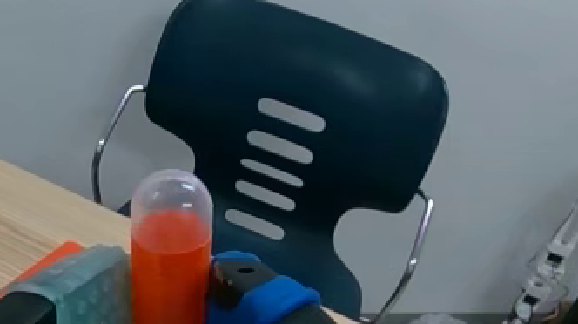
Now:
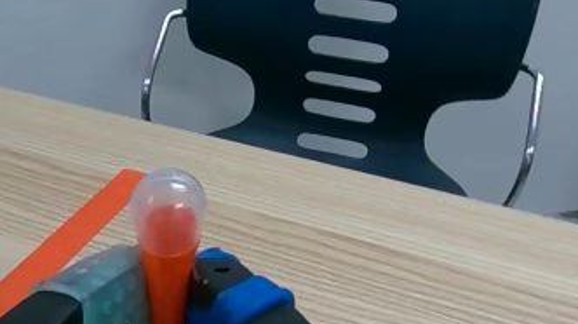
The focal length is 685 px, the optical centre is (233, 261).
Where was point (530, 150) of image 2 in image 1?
[413, 261]
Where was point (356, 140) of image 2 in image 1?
[275, 223]
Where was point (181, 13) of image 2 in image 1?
[142, 89]
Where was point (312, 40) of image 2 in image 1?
[251, 134]
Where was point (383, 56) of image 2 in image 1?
[309, 158]
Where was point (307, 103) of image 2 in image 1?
[238, 184]
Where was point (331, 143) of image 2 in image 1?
[254, 222]
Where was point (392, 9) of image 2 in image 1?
[322, 121]
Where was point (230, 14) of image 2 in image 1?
[184, 98]
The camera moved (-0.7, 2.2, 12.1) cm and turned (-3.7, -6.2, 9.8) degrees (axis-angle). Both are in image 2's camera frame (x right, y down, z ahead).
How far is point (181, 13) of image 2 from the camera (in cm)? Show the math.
In image 1: (142, 89)
Lens distortion: small
Corrected for the turn = (142, 89) rotated by (3.7, 6.2, -9.8) degrees = (184, 55)
Shift in y = 55 - 13 = 42 px
Pixels from centre = 55 - 261 = -206 px
Depth = (focal length * move down - pixels from centre * move ahead) / shift = (685 * 2.2 - (-206) * 12.1) / 42 = (1507 - (-2492.6)) / 42 = 3999.6 / 42 = 95.2 cm
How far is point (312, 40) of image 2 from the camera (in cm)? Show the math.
In image 1: (251, 134)
Lens distortion: small
Corrected for the turn = (251, 134) rotated by (3.7, 6.2, -9.8) degrees = (300, 79)
Shift in y = 79 - 40 = 39 px
Pixels from centre = 79 - 261 = -182 px
Depth = (focal length * move down - pixels from centre * move ahead) / shift = (685 * 2.2 - (-182) * 12.1) / 39 = (1507 - (-2202.2)) / 39 = 3709.2 / 39 = 95.1 cm
